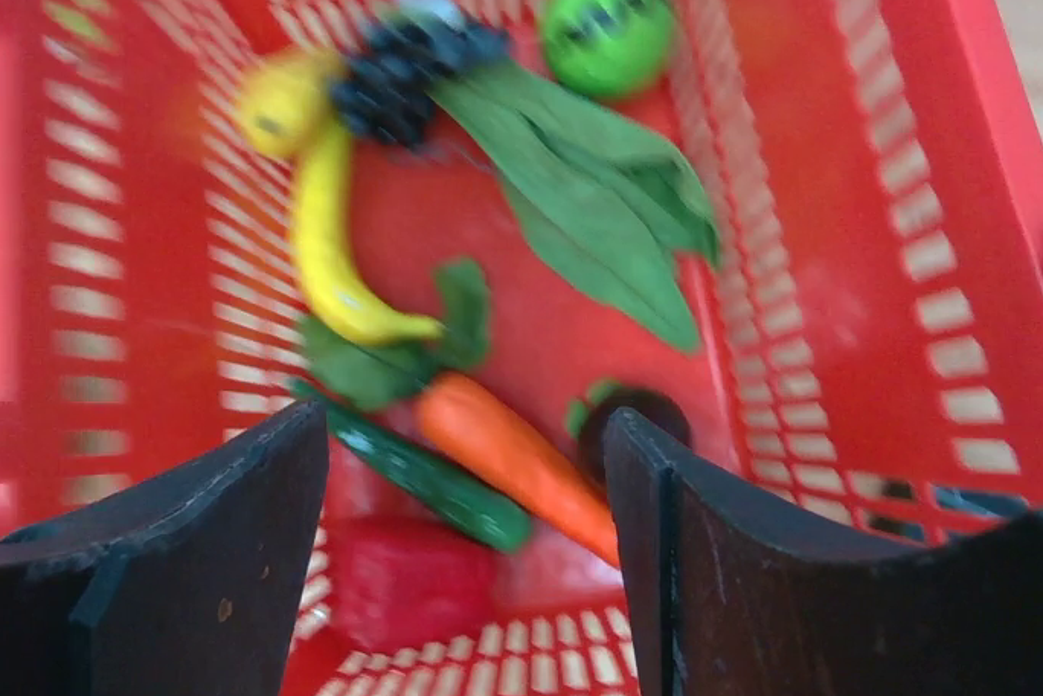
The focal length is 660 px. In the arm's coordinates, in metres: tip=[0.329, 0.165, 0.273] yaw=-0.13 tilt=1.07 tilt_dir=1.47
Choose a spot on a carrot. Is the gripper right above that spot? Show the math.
Carrot: pixel (511, 454)
Going straight down, the gripper lands at: (507, 443)
Gap right in the image ≈ 0.003 m
Gap up in the image ≈ -0.006 m
Image right, in the arm's axes = (cos(yaw), sin(yaw)) = (cos(-0.13), sin(-0.13)) = (0.992, -0.130)
Image up, in the arm's axes = (-sin(yaw), cos(yaw)) = (0.130, 0.992)
Move = gap right × image right + gap up × image up = 0.003 × (0.992, -0.130) + (-0.006) × (0.130, 0.992) = (0.002, -0.006) m
Target = tip + move = (0.329, 0.165) + (0.002, -0.006) = (0.331, 0.159) m
Distance to move = √(0.002² + (-0.006)²) = 0.006 m
Lined up (within 0.02 m)? 0.006 < 0.02, so yes
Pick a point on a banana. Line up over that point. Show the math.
Banana: pixel (331, 266)
Going straight down, the gripper lands at: (507, 443)
Gap right in the image ≈ -0.104 m
Gap up in the image ≈ 0.104 m
Image right, in the arm's axes = (cos(yaw), sin(yaw)) = (cos(-0.13), sin(-0.13)) = (0.992, -0.130)
Image up, in the arm's axes = (-sin(yaw), cos(yaw)) = (0.130, 0.992)
Move = gap right × image right + gap up × image up = -0.104 × (0.992, -0.130) + 0.104 × (0.130, 0.992) = (-0.090, 0.117) m
Target = tip + move = (0.329, 0.165) + (-0.090, 0.117) = (0.239, 0.282) m
Distance to move = √((-0.090)² + 0.117²) = 0.148 m
Lined up before moving (within 0.02 m)? 0.148 ≥ 0.02, so no
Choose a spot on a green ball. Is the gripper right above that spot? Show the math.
Green ball: pixel (603, 31)
Going straight down, the gripper lands at: (507, 443)
Gap right in the image ≈ 0.056 m
Gap up in the image ≈ 0.225 m
Image right, in the arm's axes = (cos(yaw), sin(yaw)) = (cos(-0.13), sin(-0.13)) = (0.992, -0.130)
Image up, in the arm's axes = (-sin(yaw), cos(yaw)) = (0.130, 0.992)
Move = gap right × image right + gap up × image up = 0.056 × (0.992, -0.130) + 0.225 × (0.130, 0.992) = (0.085, 0.216) m
Target = tip + move = (0.329, 0.165) + (0.085, 0.216) = (0.414, 0.381) m
Distance to move = √(0.085² + 0.216²) = 0.232 m
Lined up (within 0.02 m)? 0.232 ≥ 0.02, so no
